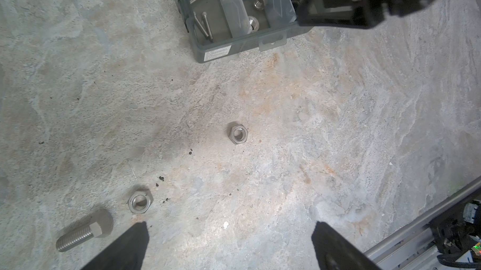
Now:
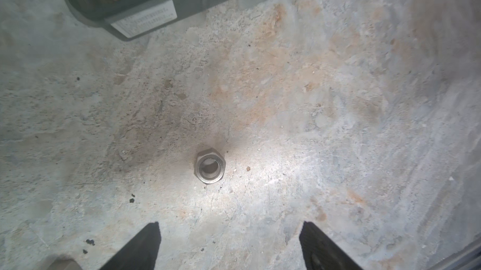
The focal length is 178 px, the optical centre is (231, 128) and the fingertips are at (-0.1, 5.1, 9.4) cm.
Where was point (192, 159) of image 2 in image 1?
[227, 131]
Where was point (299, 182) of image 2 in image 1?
[291, 153]
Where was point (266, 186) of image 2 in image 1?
[271, 154]
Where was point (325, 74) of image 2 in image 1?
[302, 90]
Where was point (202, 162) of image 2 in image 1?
[235, 130]
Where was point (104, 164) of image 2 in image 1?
[178, 128]
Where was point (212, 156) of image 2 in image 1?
[240, 127]
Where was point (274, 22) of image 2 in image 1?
[273, 61]
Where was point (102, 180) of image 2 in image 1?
[175, 137]
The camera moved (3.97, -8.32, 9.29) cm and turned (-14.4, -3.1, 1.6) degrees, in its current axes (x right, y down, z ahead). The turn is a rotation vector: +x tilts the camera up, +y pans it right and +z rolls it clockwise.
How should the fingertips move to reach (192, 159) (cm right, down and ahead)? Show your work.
In image 1: (227, 131)
Lens distortion: small
Corrected for the turn = (227, 131) rotated by (14.4, 3.1, -1.6) degrees = (236, 85)
Disparity in y = 85 - 159 = -74 px
Pixels from centre = 85 - 128 = -43 px
Depth = (focal length × move down - pixels from centre × move ahead) / disparity = (178 × (-8.32) - (-43) × 9.29) / (-74) = (-1480.96 - (-399.47)) / (-74) = -1081.49 / (-74) = 14.6 cm
Right of the camera = (x - centre x) × depth / focal length = (192 - 231) × 14.6 / 178 = -3.2 cm
Down from the camera = (y - centre y) × depth / focal length = (159 - 128) × 14.6 / 178 = 2.5 cm
From the fingertips = (right, down, depth) - fingertips = (-3.2, 2.5, 14.6) - (-0.1, 5.1, 9.4) = (-3.1, -2.6, 5.2) cm
If I closed now, would that point be between the fingertips? no
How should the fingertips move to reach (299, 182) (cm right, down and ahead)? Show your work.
In image 1: (291, 153)
Lens distortion: small
Corrected for the turn = (291, 153) rotated by (14.4, 3.1, -1.6) degrees = (302, 106)
Disparity in y = 106 - 182 = -76 px
Pixels from centre = 106 - 128 = -22 px
Depth = (focal length × move down - pixels from centre × move ahead) / disparity = (178 × (-8.32) - (-22) × 9.29) / (-76) = (-1480.96 - (-204.38)) / (-76) = -1276.58 / (-76) = 16.8 cm
Right of the camera ≈ 6.4 cm
Down from the camera ≈ 4.7 cm
From the fingertips = (right, down, depth) - fingertips = (6.4, 4.7, 16.8) - (-0.1, 5.1, 9.4) = (6.5, -0.4, 7.4) cm
If I closed now, would that point be between the fingertips? no
